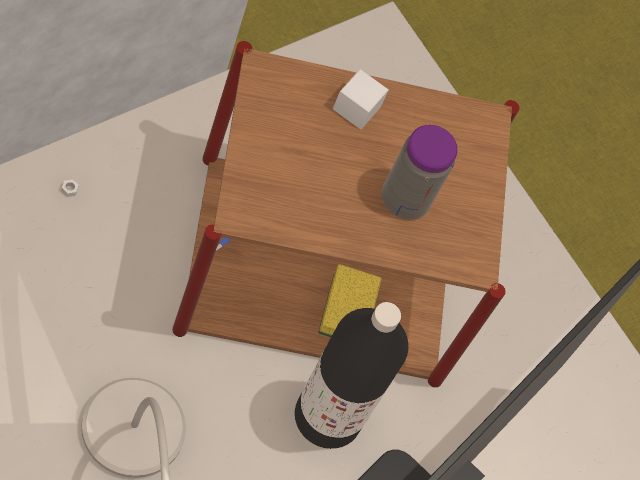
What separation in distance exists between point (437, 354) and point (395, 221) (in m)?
0.30

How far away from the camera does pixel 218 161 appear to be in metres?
2.35

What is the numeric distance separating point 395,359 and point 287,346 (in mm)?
277

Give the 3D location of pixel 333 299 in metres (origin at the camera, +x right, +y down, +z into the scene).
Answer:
(0.017, 0.076, 2.261)

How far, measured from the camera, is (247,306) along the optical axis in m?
2.27

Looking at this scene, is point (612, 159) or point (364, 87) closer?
point (364, 87)

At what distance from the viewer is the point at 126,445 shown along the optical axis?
2136 millimetres

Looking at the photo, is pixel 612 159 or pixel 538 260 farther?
pixel 612 159

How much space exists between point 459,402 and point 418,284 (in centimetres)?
16.9

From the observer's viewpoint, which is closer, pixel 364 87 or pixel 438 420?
pixel 364 87

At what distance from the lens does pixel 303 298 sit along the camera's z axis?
2.29 meters

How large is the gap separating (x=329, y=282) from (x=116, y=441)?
1.190 ft

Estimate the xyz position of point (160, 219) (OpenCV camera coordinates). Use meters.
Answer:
(-0.209, -0.027, 2.305)

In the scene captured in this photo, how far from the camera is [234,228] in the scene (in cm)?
200.8

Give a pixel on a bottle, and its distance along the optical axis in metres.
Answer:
(352, 375), 2.014 metres

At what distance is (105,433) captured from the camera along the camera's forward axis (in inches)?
84.14

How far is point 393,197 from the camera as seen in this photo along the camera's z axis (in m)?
2.03

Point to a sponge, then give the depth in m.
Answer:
(348, 296), 2.268 m

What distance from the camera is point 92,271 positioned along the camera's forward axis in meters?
2.25
